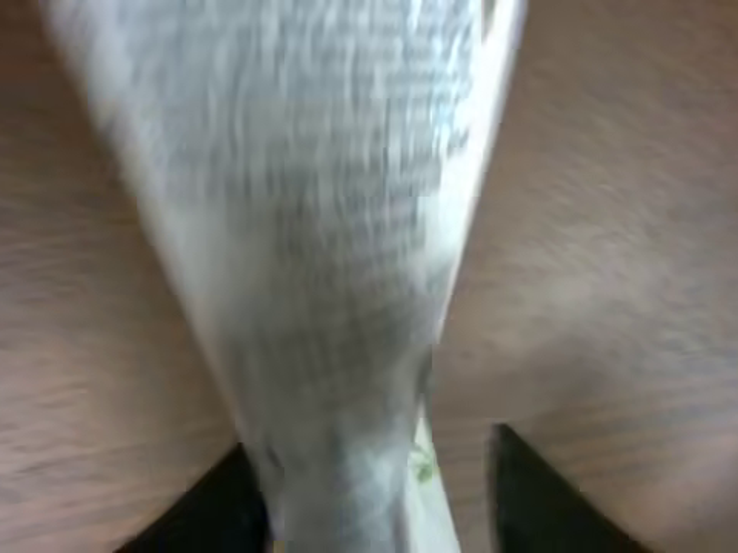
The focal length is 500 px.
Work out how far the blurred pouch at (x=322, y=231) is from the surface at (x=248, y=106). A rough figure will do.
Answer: It's about 23 mm.
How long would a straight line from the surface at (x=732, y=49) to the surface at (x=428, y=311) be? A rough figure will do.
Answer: ~88 mm
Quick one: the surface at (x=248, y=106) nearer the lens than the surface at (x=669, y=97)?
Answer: Yes
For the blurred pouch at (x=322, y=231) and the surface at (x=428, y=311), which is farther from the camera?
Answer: The surface at (x=428, y=311) is the more distant one.
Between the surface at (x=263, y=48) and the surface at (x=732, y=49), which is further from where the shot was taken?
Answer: I think the surface at (x=732, y=49).
